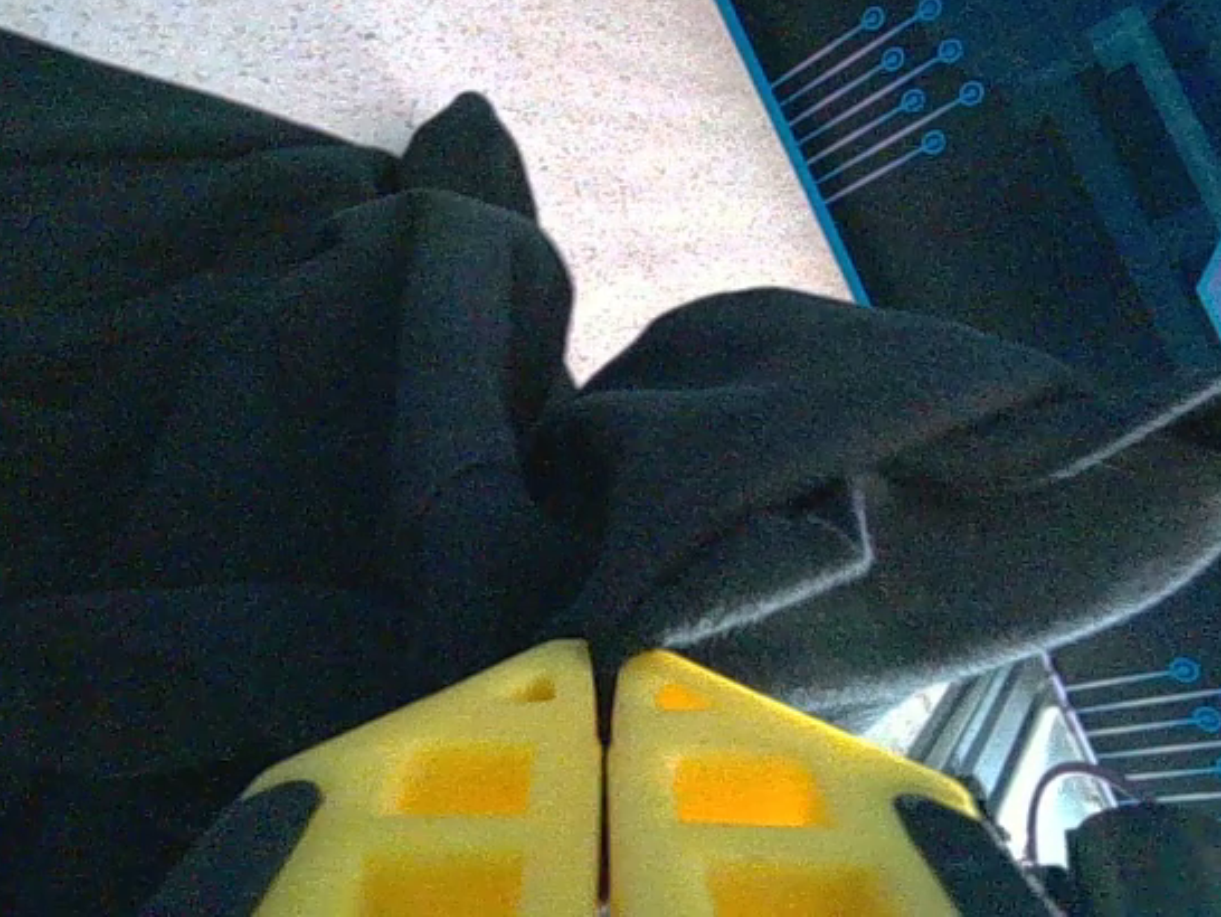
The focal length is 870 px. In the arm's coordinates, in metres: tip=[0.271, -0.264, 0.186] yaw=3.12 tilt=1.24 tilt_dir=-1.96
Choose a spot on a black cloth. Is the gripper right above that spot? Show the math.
Black cloth: pixel (247, 464)
Where the gripper would land: (141, 812)
Gap right in the image ~ -0.004 m
Gap up in the image ~ 0.068 m
Image right, in the arm's axes = (cos(yaw), sin(yaw)) = (cos(3.12), sin(3.12)) = (-1.000, 0.022)
Image up, in the arm's axes = (-sin(yaw), cos(yaw)) = (-0.022, -1.000)
Move = gap right * image right + gap up * image up = -0.004 * (-1.000, 0.022) + 0.068 * (-0.022, -1.000) = (0.003, -0.068) m
Goal = tip + move = (0.271, -0.264) + (0.003, -0.068) = (0.274, -0.332) m
Length of the move = sqrt(0.003**2 + (-0.068)**2) = 0.068 m
Lined up (within 0.02 m)? 0.068 >= 0.02, so no
